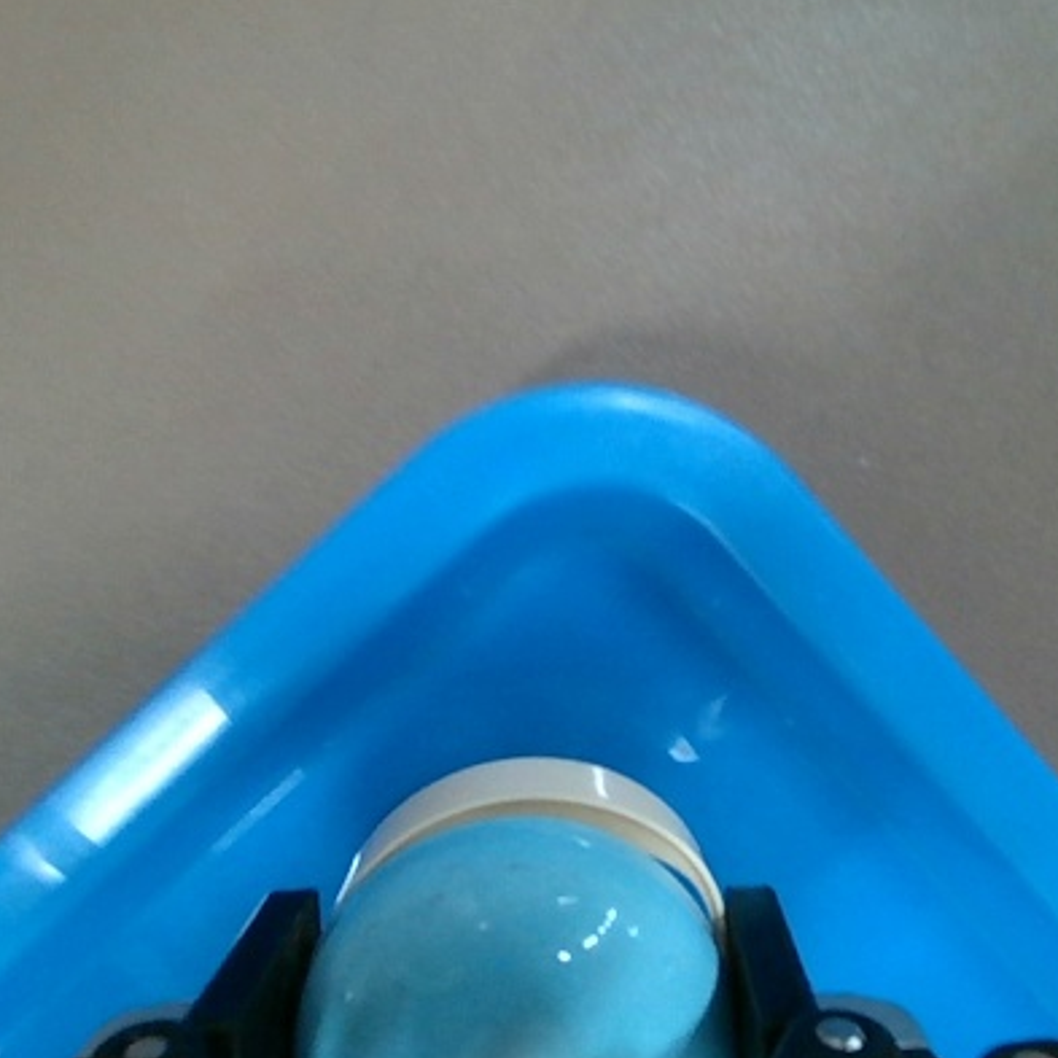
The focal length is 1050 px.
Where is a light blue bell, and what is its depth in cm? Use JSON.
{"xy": [523, 981], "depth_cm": 12.0}
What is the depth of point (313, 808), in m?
0.174
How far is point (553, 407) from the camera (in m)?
0.139
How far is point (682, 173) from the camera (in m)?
0.168
